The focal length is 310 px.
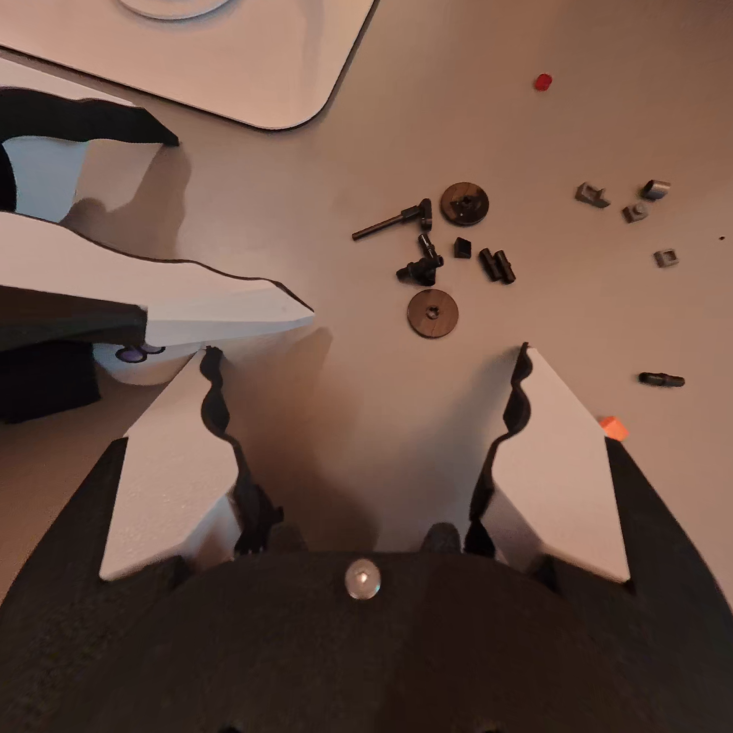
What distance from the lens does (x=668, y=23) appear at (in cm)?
17.5

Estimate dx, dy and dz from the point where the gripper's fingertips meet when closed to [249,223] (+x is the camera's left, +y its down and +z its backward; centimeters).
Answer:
(6.0, -5.8, -0.4)

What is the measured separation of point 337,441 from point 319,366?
0.04 metres

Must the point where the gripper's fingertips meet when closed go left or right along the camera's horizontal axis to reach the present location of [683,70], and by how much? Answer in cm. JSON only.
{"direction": "right", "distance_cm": 17.4}

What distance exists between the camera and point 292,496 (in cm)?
13.3

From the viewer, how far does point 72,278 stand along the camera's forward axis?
7.5cm

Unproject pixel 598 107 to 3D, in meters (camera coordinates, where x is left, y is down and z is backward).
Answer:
(-0.125, -0.140, -0.166)

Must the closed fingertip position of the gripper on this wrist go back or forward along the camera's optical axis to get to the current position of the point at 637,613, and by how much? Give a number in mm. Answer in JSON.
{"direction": "back", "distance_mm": 103}

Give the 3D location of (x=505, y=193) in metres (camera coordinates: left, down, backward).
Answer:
(-0.071, -0.089, -0.158)

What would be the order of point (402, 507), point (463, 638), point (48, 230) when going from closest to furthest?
point (463, 638) → point (48, 230) → point (402, 507)

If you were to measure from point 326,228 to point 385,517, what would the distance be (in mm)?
139

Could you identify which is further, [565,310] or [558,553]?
[565,310]

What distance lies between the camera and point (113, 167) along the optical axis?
0.533ft

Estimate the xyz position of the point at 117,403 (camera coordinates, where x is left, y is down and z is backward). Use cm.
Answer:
(11.4, 1.7, -14.1)

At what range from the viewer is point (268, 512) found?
132 millimetres

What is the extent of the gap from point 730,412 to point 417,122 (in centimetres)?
20.5

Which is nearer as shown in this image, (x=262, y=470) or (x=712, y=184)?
(x=262, y=470)

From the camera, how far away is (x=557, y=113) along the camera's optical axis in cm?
16.6

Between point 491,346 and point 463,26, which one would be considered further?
point 463,26

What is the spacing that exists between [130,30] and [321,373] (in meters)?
0.23

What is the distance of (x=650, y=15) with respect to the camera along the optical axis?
17.6 cm

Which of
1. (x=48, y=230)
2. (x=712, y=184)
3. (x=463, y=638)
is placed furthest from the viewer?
(x=712, y=184)

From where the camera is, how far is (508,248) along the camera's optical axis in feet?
0.50

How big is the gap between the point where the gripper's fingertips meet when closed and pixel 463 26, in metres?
0.19

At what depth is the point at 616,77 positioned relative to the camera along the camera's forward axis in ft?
0.56

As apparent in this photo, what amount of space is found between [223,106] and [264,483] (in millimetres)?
196

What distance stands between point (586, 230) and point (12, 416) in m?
0.24
